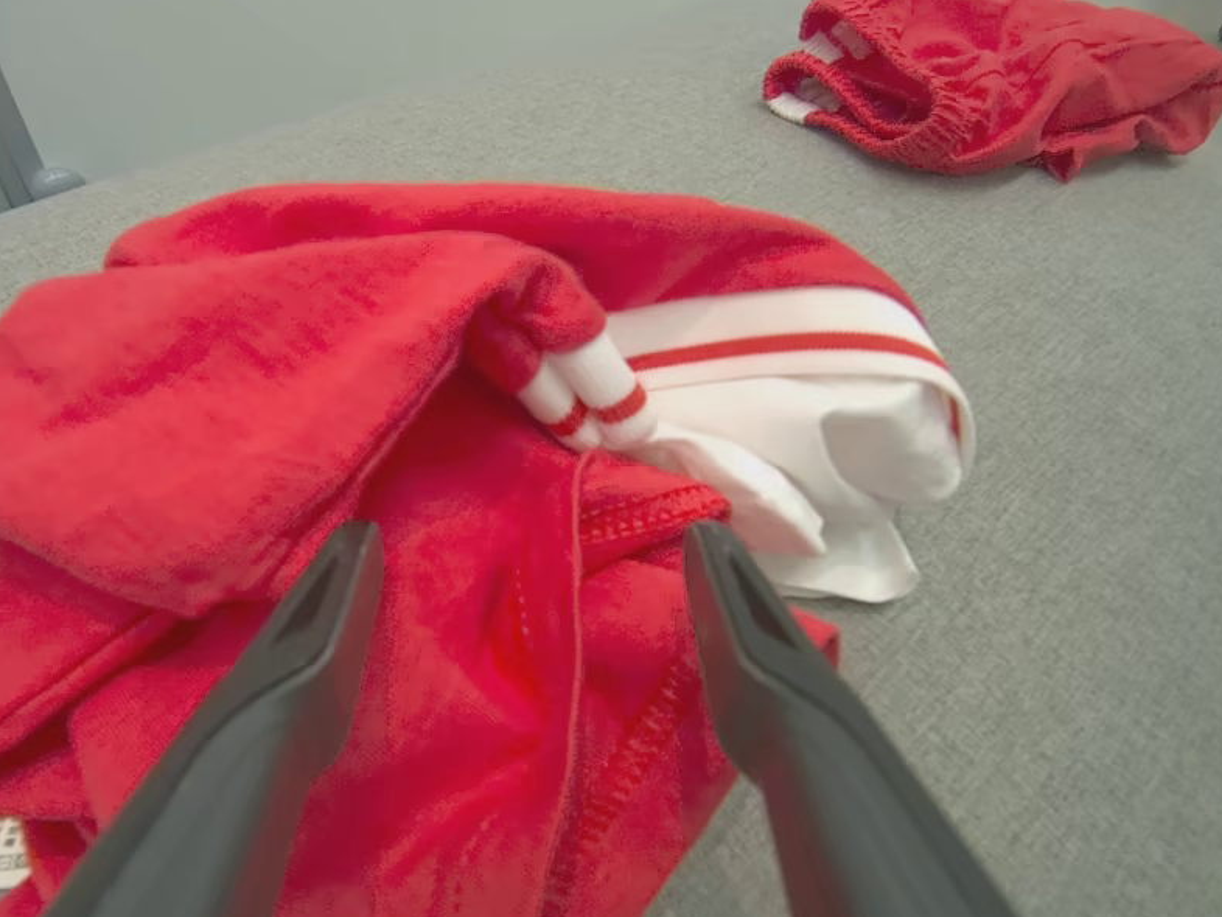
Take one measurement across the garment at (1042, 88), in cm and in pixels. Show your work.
Actual span ≈ 18.5 cm
Edge pixels: (801, 47), (1218, 118)
Apparent span = √((1218 − 801)² + (118 − 47)²) = 423 px
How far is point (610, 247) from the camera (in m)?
0.134
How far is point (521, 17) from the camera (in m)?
0.740
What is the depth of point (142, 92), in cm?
55.7
